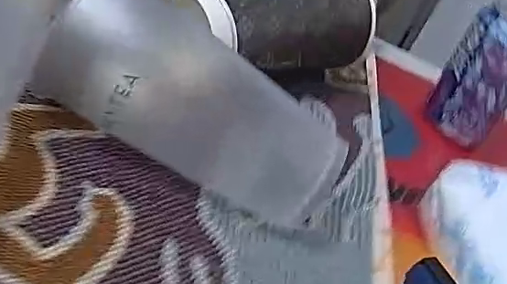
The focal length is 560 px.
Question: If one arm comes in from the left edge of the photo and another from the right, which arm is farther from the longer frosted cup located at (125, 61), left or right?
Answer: right

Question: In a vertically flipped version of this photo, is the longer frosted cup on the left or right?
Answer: left

